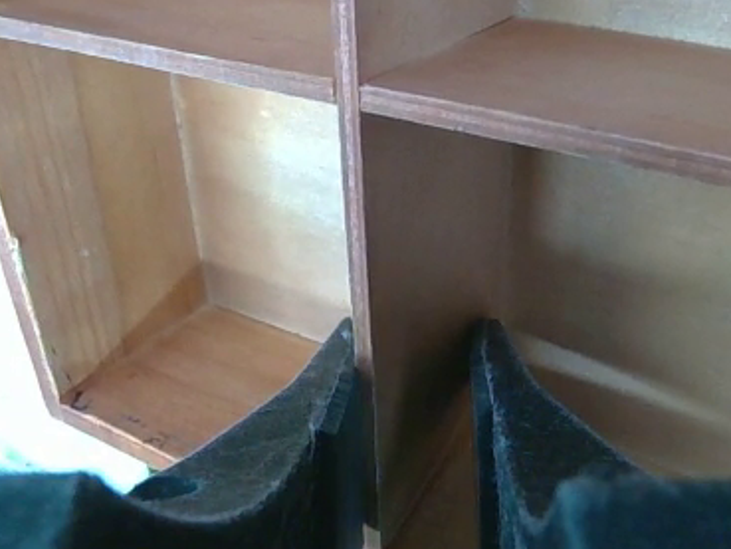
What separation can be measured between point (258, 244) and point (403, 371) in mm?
74

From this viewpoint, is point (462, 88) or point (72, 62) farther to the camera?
point (72, 62)

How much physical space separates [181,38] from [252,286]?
85mm

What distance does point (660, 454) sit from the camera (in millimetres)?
151

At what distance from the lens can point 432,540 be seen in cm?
13.7

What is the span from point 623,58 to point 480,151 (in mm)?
29

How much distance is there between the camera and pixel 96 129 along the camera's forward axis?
16.4 centimetres

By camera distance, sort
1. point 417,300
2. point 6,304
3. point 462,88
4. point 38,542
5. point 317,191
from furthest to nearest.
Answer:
point 6,304, point 317,191, point 417,300, point 462,88, point 38,542

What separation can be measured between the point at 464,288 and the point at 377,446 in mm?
30

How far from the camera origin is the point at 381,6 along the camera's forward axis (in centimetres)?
9.6

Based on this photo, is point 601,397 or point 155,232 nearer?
point 601,397

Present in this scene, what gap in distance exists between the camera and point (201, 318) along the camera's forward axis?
0.202 metres

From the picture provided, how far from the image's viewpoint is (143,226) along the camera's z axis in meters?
0.182

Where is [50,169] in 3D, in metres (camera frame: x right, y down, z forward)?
(-0.061, -0.021, 0.158)

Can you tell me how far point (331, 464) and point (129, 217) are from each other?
0.104 metres

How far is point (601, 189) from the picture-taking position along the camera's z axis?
0.131 metres

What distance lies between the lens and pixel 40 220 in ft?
0.522

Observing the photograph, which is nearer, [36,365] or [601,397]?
[601,397]

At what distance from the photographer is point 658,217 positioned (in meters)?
0.127

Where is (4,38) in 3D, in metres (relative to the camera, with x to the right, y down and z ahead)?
(-0.063, -0.042, 0.143)

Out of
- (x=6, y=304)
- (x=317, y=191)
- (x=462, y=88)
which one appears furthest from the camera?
(x=6, y=304)

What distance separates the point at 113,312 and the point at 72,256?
1.8 cm

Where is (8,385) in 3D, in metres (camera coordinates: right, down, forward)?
(-0.133, 0.041, 0.311)
